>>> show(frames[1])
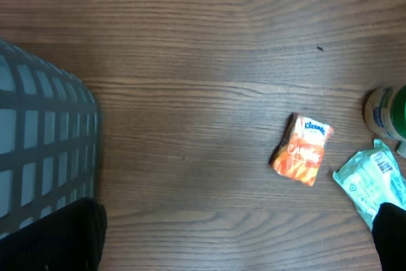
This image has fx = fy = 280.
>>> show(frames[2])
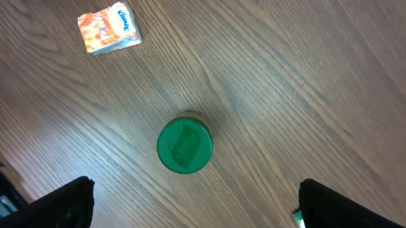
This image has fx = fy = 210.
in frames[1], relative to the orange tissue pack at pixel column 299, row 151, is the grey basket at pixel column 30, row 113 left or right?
left
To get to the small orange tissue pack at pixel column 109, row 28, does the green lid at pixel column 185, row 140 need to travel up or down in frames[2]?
up
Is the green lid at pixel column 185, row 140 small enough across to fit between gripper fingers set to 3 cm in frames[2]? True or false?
false
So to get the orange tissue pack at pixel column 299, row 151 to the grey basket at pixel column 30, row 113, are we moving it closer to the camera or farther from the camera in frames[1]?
closer
